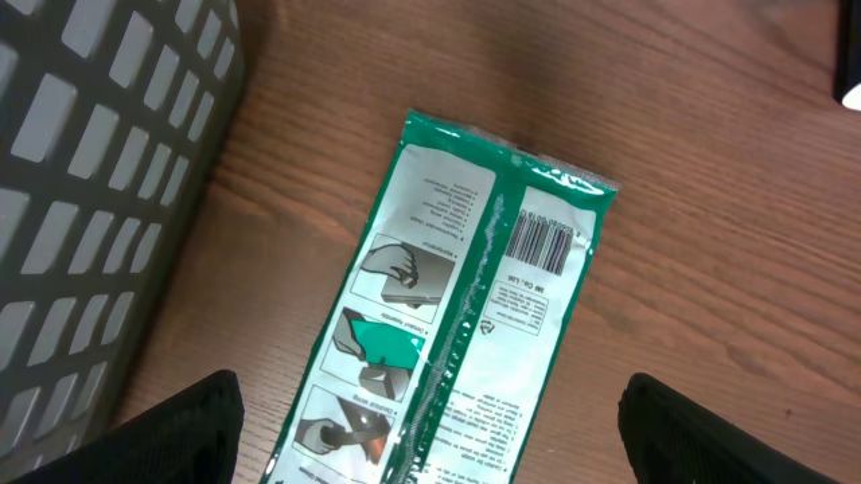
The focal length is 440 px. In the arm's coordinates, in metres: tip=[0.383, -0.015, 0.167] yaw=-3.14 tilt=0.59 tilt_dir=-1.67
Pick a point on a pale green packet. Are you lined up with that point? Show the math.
Pale green packet: at (435, 351)
Going straight down, the gripper lands at: (411, 337)
Error right in the image ~ 0.013 m
Error up in the image ~ -0.008 m
Image right, in the arm's axes = (cos(yaw), sin(yaw)) = (cos(-3.14), sin(-3.14)) = (-1.000, -0.002)
Image up, in the arm's axes = (-sin(yaw), cos(yaw)) = (0.002, -1.000)
Move = error right * image right + error up * image up = 0.013 * (-1.000, -0.002) + (-0.008) * (0.002, -1.000) = (-0.013, 0.008) m
Goal = tip + move = (0.383, -0.015) + (-0.013, 0.008) = (0.370, -0.007) m
Length of the move = sqrt((-0.013)**2 + 0.008**2) = 0.015 m
Lined up (within 0.02 m)? 0.015 < 0.02, so yes
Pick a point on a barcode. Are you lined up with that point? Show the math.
Barcode: at (540, 244)
Going straight down, the gripper lands at: (411, 337)
Error right in the image ~ 0.075 m
Error up in the image ~ 0.055 m
Image right, in the arm's axes = (cos(yaw), sin(yaw)) = (cos(-3.14), sin(-3.14)) = (-1.000, -0.002)
Image up, in the arm's axes = (-sin(yaw), cos(yaw)) = (0.002, -1.000)
Move = error right * image right + error up * image up = 0.075 * (-1.000, -0.002) + 0.055 * (0.002, -1.000) = (-0.075, -0.055) m
Goal = tip + move = (0.383, -0.015) + (-0.075, -0.055) = (0.308, -0.070) m
Length of the move = sqrt((-0.075)**2 + (-0.055)**2) = 0.093 m
Lined up (within 0.02 m)? 0.093 >= 0.02, so no
